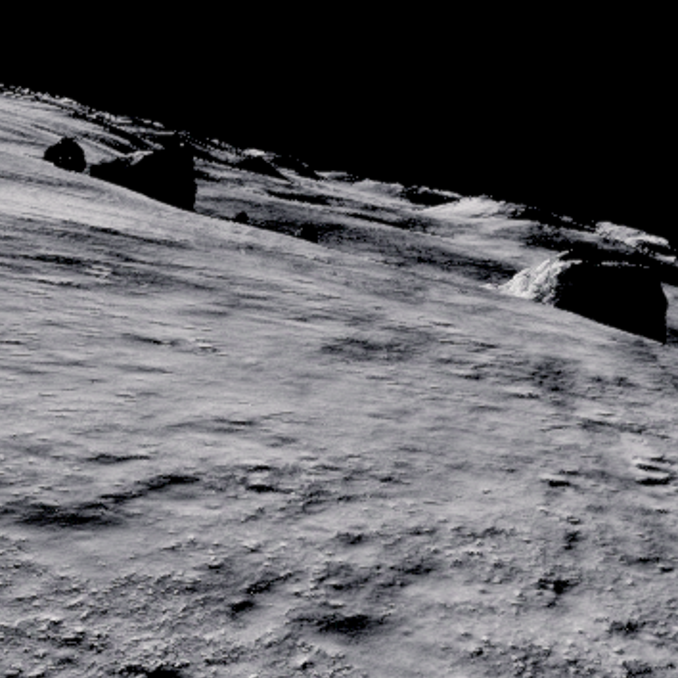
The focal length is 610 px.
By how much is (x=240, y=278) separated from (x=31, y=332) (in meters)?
13.8

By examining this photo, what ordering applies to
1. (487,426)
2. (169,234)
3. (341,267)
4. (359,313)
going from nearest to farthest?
1. (487,426)
2. (359,313)
3. (169,234)
4. (341,267)

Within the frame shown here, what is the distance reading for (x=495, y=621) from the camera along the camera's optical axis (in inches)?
320

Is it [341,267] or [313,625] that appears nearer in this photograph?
[313,625]

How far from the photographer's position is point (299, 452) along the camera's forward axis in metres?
12.3

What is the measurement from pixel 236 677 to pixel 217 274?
78.1 ft

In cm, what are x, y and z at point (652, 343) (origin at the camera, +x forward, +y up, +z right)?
(3858, -37, 2112)

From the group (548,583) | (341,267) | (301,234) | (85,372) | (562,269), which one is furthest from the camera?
(301,234)

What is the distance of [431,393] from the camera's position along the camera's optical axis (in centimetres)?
1816

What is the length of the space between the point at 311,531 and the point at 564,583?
399 cm

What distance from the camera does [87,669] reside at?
646cm

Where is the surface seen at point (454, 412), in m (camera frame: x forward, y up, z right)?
(16.77, -2.03, 3.28)

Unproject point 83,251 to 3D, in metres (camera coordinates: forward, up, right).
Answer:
(27.39, 3.70, -10.41)

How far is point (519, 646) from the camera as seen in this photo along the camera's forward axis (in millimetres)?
7704

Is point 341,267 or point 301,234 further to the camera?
point 301,234

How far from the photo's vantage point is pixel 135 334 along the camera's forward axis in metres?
17.9

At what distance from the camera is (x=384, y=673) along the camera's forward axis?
694cm

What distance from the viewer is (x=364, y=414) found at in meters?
15.2

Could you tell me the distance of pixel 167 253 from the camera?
31.5 metres

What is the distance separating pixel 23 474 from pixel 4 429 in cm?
162

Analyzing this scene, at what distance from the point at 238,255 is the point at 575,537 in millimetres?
28237

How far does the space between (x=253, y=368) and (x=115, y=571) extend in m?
9.33

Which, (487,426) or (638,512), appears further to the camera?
(487,426)
